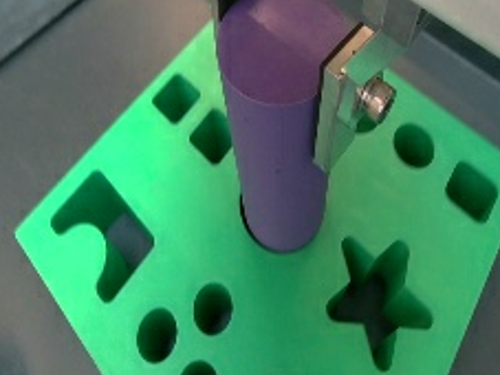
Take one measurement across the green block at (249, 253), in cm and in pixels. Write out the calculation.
Physical size ≈ 24.6 cm
Endpoints: (65, 179), (459, 339)
Apparent size = sqrt((459 - 65)^2 + (339 - 179)^2) = 425 px
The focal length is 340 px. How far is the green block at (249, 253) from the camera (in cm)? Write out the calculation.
Depth = focal length * physical size / apparent size = 340 * 24.6 / 425 = 19.7 cm
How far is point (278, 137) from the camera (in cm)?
12.6
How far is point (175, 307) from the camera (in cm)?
19.1
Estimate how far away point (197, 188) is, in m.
0.219
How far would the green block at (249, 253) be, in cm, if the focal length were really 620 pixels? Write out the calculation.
Depth = focal length * physical size / apparent size = 620 * 24.6 / 425 = 35.9 cm
